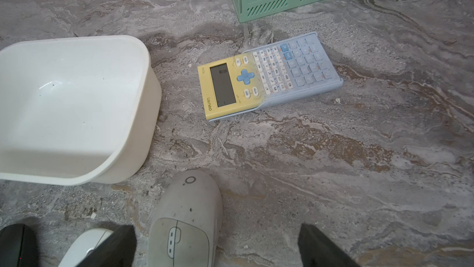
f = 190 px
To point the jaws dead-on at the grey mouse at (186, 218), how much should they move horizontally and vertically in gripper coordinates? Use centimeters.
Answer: 2.9 centimeters to the left; 5.7 centimeters down
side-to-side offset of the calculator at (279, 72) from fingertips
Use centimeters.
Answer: 7.4 centimeters to the right
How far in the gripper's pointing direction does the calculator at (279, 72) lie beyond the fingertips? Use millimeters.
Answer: 179 millimeters
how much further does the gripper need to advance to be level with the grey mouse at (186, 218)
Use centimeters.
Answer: 5.4 centimeters
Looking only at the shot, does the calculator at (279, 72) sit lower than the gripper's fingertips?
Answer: no
